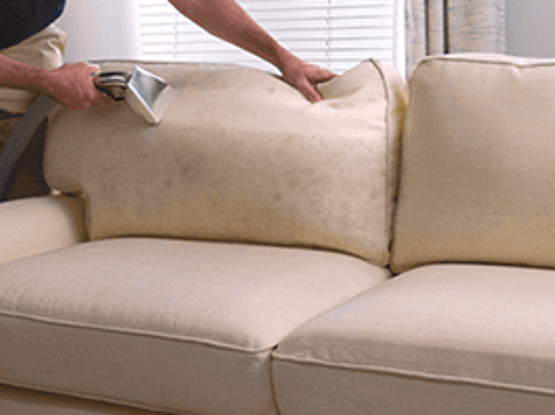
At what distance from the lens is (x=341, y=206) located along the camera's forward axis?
2117 mm

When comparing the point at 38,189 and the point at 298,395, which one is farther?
the point at 38,189

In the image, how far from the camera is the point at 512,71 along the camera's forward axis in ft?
6.79

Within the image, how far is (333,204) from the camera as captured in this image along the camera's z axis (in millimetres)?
2116

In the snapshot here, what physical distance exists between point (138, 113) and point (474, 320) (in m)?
1.05

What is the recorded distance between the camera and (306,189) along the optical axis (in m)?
2.12

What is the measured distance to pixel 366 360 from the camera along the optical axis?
5.04 ft

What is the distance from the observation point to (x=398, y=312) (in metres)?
1.62

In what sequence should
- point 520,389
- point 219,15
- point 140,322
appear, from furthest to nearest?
1. point 219,15
2. point 140,322
3. point 520,389

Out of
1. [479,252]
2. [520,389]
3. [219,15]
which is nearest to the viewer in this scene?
[520,389]

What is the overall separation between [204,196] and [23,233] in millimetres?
415

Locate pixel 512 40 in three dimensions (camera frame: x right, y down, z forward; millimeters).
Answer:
(802, -573, 3307)

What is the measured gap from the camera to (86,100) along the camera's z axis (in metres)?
2.28

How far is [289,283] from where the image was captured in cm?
183

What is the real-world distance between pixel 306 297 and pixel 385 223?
0.42 metres

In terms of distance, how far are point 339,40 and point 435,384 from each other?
2.38 meters

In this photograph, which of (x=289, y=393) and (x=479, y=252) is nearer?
(x=289, y=393)

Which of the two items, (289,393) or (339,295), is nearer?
(289,393)

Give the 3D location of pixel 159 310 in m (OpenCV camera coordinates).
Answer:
(-0.21, 0.18, 1.71)

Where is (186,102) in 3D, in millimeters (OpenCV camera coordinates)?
(-218, -251, 2294)

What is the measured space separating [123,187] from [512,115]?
0.89m

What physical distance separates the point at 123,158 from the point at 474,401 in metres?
1.11

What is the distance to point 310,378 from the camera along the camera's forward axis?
157cm
